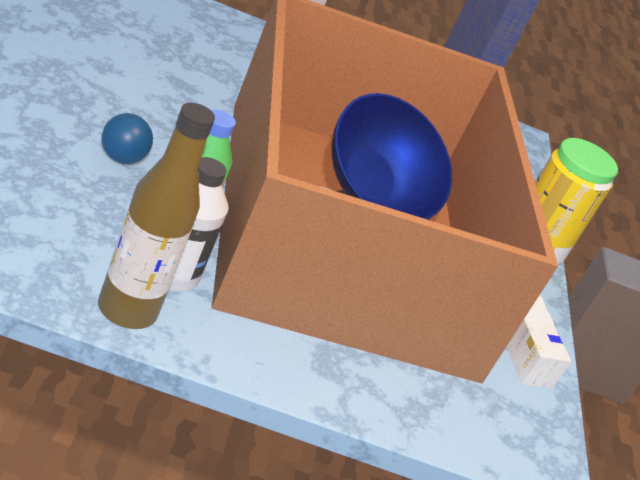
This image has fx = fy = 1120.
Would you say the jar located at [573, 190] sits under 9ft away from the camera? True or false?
true
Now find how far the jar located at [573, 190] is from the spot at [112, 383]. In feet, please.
approx. 3.6ft
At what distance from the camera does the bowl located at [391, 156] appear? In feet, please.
approx. 4.3ft
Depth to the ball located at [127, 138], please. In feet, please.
approx. 4.0ft
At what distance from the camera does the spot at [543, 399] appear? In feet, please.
approx. 4.0ft
